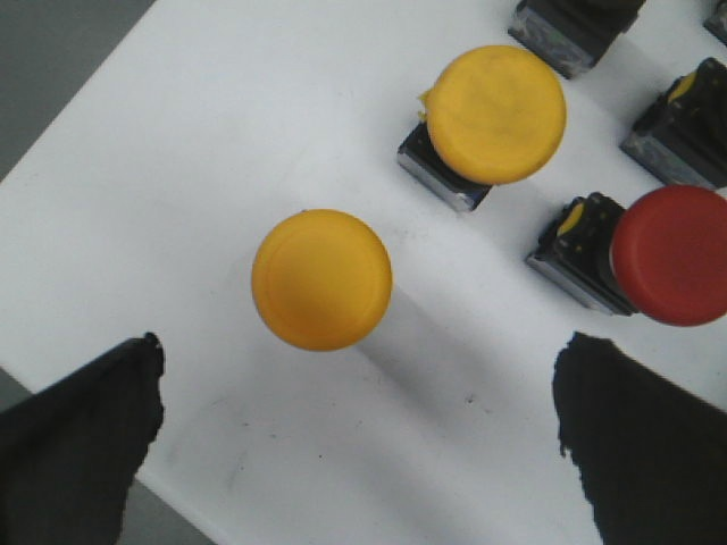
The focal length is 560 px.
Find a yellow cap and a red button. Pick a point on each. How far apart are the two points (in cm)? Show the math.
Yellow cap: at (322, 269), depth ≈ 14.7 cm
Red button: at (670, 239), depth ≈ 15.0 cm
Difference in the image plane ≈ 9.4 cm
Depth difference = 15.0 - 14.7 = 0.3 cm
Straight-line distance = sqrt(difference in the image plane^2 + depth difference^2) = sqrt(9.4^2 + 0.3^2) = 9.4 cm
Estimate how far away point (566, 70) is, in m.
0.22
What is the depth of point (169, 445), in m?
0.22
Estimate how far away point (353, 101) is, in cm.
22.5
